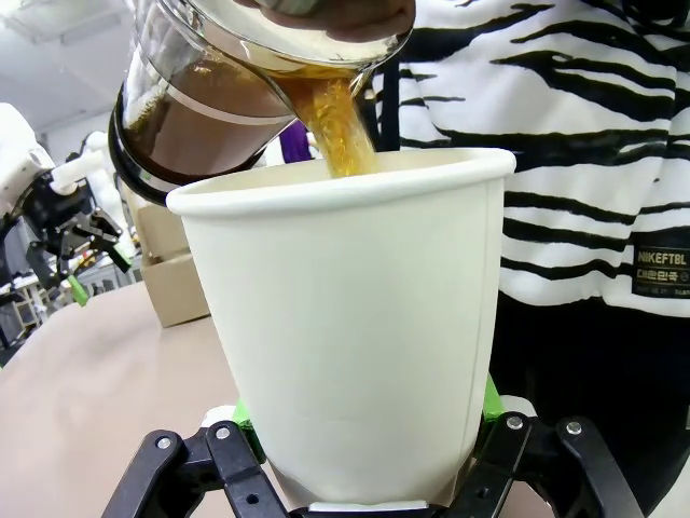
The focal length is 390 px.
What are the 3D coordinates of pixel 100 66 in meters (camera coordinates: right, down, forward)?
(-2.736, -2.266, 3.369)

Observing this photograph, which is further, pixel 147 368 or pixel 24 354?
pixel 24 354

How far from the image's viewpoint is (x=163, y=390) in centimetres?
36.2

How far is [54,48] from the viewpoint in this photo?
2386 millimetres

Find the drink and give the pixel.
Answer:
[335, 120]

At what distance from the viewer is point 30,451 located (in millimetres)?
269

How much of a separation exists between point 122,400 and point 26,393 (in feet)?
0.664

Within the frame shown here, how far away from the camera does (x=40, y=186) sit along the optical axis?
0.380 meters

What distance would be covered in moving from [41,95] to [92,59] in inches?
40.72

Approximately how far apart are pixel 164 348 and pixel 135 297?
313 mm

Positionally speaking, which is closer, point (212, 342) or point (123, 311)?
point (212, 342)

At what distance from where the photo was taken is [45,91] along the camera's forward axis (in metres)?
3.297

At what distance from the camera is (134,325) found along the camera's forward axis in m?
0.558

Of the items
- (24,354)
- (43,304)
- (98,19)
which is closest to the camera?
(24,354)

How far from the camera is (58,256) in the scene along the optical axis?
399 mm

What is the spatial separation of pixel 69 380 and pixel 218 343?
0.716 ft

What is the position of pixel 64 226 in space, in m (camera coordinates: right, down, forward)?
(-0.359, -0.055, 0.410)

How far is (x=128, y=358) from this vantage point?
1.453 feet
